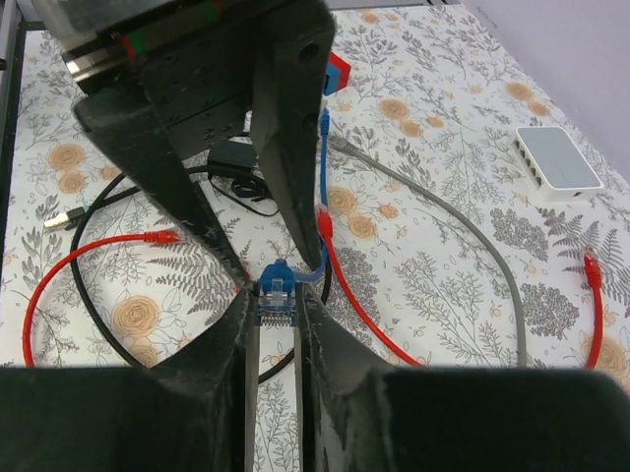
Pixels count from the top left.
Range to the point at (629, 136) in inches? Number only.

21.9

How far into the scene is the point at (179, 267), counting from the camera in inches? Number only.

15.5

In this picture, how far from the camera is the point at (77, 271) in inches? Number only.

14.3

